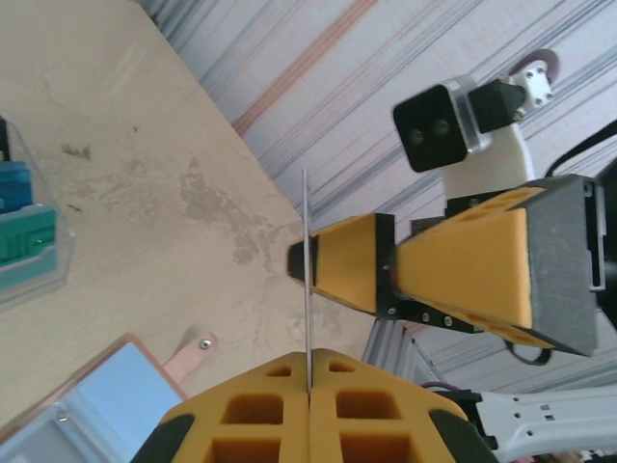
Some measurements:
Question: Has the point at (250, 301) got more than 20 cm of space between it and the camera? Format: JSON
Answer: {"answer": true}

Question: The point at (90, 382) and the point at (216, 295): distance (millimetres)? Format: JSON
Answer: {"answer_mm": 168}

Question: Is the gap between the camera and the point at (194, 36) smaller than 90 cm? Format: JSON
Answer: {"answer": true}

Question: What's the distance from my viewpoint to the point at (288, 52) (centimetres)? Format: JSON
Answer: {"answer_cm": 67.3}

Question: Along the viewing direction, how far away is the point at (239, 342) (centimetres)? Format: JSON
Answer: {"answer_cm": 42.0}

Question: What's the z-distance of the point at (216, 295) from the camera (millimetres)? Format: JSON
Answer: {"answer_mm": 431}

